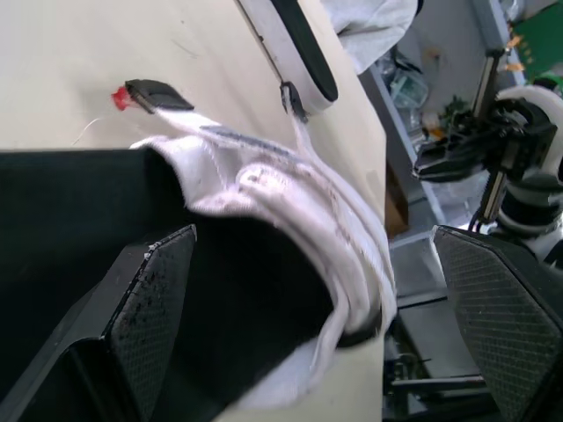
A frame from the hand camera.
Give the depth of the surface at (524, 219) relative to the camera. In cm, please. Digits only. 34.5
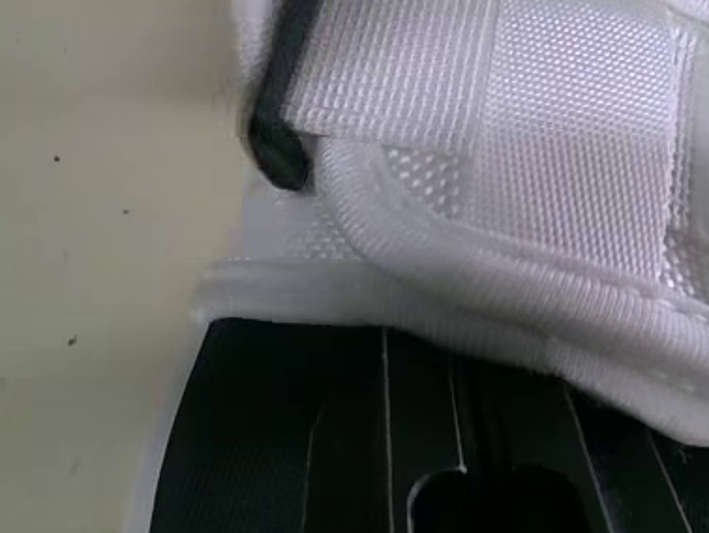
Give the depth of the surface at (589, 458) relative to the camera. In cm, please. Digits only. 6.2
